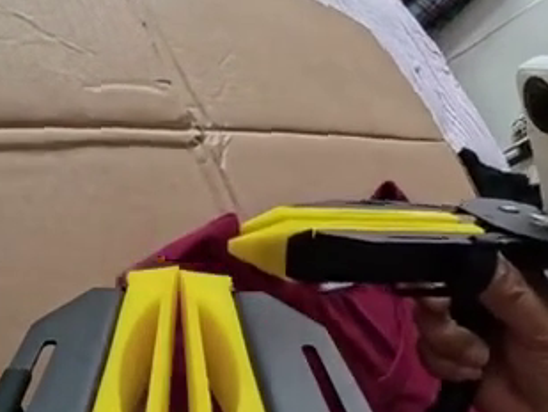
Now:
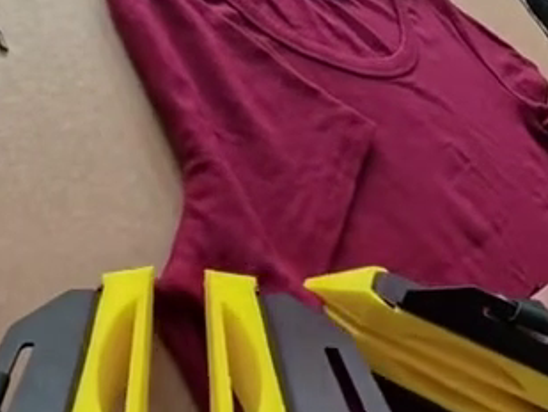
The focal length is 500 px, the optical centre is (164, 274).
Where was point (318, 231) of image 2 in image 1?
out of view
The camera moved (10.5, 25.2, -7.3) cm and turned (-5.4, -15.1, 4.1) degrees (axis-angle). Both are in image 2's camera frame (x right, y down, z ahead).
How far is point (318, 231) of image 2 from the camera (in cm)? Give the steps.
In image 1: out of view, so can't triangulate
Estimated depth ≈ 32.7 cm
